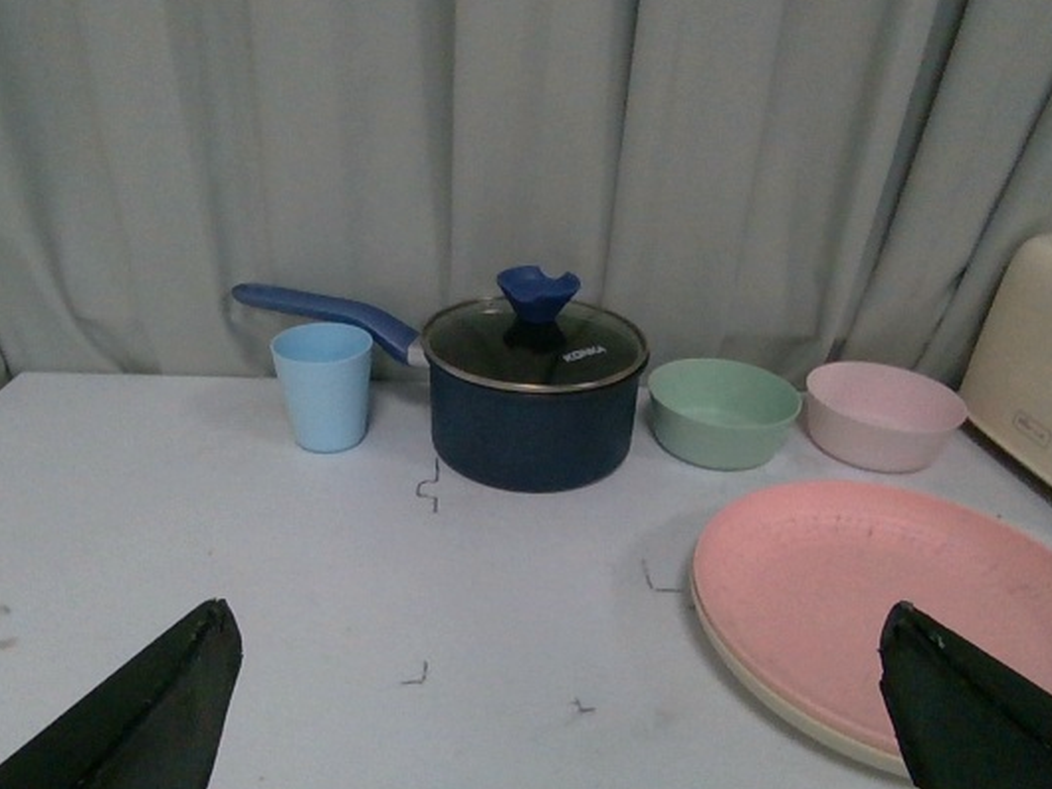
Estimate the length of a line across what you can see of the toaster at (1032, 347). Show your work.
Actual span ≈ 18.0 cm
Opposite edges: (1032, 240), (1032, 472)
Apparent span = 472 − 240 = 232 px
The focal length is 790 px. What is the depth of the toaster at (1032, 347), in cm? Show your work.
Depth = focal length × actual span ÷ apparent span = 790 × 18.0 ÷ 232 = 61.3 cm
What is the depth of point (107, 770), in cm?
7.1
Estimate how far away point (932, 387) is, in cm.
65.5
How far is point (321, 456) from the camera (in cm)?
61.9
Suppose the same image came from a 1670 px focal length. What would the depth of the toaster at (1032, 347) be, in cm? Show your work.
Depth = focal length × actual span ÷ apparent span = 1670 × 18.0 ÷ 232 = 129.6 cm
